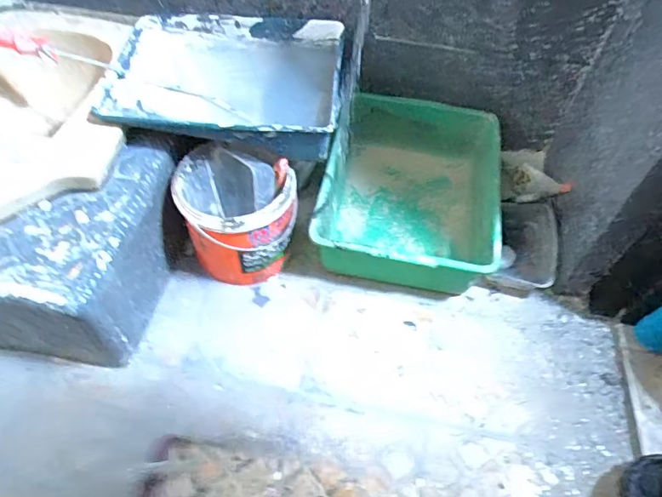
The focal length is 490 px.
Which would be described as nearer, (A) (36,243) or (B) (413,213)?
(A) (36,243)

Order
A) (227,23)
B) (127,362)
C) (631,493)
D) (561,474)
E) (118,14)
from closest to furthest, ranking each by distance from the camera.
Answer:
(631,493), (561,474), (127,362), (227,23), (118,14)

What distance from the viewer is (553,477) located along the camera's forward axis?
2.289ft

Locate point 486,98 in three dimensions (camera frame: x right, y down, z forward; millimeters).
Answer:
(309, -299, 974)

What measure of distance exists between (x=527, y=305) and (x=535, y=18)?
49.7 centimetres

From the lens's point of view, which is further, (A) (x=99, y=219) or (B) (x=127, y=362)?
(B) (x=127, y=362)

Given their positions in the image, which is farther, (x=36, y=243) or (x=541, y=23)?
(x=541, y=23)

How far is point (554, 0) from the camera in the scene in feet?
2.682

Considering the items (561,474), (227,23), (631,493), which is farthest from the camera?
(227,23)

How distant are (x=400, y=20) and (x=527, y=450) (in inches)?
29.35

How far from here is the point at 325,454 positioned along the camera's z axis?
27.92 inches

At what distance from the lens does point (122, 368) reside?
2.527 feet

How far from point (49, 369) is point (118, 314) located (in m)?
0.163

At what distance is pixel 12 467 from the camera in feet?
2.166

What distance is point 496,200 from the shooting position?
82.6 centimetres

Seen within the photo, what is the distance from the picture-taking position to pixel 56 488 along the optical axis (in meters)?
0.652

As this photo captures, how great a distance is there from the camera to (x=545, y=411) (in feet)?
2.471

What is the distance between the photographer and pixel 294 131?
2.304 ft

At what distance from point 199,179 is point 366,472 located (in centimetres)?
51.7

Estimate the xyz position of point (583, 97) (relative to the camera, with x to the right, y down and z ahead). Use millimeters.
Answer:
(468, -280, 909)

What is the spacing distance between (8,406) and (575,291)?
922mm

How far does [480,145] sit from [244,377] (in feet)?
2.102

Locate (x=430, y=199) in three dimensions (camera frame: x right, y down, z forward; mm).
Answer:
(203, -99, 993)
